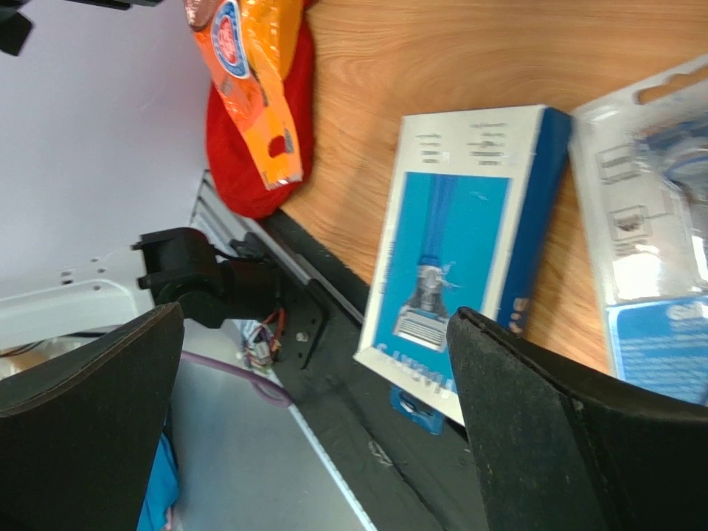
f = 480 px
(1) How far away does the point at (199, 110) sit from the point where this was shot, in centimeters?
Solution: 69.6
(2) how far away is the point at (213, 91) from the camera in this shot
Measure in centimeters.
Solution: 67.6
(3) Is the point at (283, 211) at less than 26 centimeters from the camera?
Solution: No
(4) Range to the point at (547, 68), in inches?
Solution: 12.1
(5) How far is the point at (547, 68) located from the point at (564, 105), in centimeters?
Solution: 3.0
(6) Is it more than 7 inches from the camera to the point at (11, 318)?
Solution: Yes
